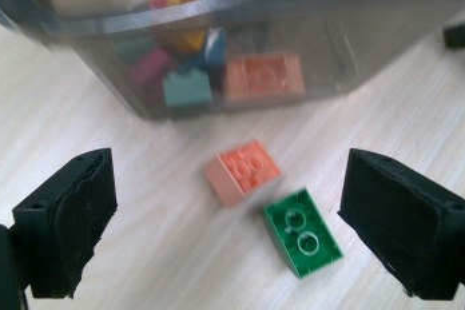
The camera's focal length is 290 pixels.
Prompt: For a two-finger grasp, how wide is the green brick at (295,225)?
Response: 3.4 centimetres

Prompt: What distance is the green brick at (295,225) from the camera at?
Response: 19.1 centimetres

